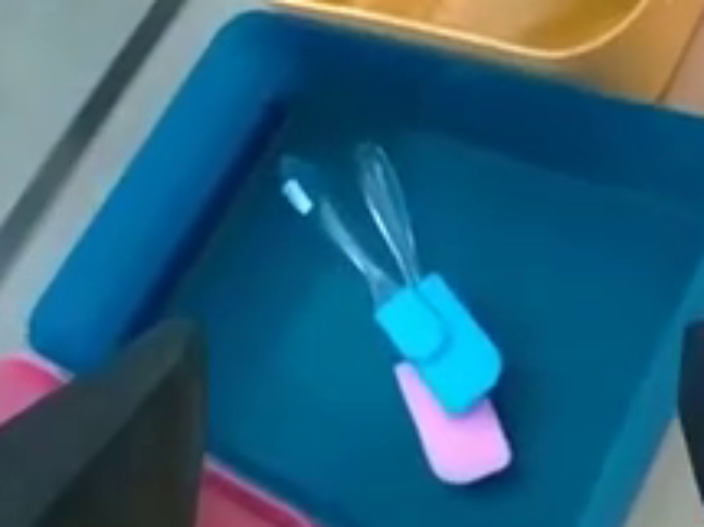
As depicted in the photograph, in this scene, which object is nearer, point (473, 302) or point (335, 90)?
point (473, 302)

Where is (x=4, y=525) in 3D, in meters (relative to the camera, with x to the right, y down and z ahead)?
(-0.021, 0.016, 0.066)

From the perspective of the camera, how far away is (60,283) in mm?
467

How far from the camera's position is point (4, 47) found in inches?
85.68

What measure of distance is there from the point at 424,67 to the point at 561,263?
0.331ft

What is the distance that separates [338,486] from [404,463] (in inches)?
1.14

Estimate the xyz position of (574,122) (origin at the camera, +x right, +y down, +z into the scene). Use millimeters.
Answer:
(88, -56, 418)

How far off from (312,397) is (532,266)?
0.109 m

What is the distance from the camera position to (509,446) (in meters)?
0.408

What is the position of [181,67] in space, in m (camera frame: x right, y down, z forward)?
(-0.316, -0.365, 1.944)

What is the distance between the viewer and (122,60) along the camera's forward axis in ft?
6.618

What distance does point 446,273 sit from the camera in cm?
46.2

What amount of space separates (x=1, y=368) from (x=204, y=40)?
157.2 cm

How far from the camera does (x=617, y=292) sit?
426 millimetres

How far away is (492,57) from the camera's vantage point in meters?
0.413

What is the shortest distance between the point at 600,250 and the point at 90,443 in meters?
0.380

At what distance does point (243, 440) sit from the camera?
1.529ft

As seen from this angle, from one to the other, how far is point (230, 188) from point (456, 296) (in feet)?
0.471

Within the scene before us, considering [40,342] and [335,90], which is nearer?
[40,342]

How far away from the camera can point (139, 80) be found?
77.80 inches
